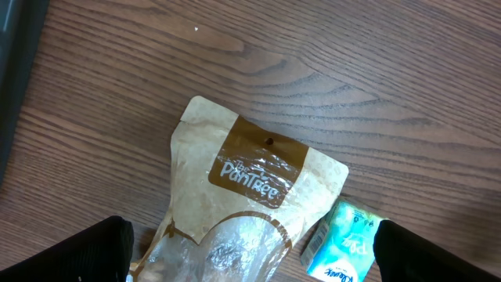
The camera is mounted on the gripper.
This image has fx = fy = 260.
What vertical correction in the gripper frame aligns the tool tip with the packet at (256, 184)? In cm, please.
Move the gripper 6 centimetres down.

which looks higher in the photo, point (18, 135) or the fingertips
In the photo, point (18, 135) appears higher than the fingertips.

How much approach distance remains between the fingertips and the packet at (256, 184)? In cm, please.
11 centimetres ahead.

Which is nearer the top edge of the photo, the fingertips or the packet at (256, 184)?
The packet at (256, 184) is closer to the top edge than the fingertips.

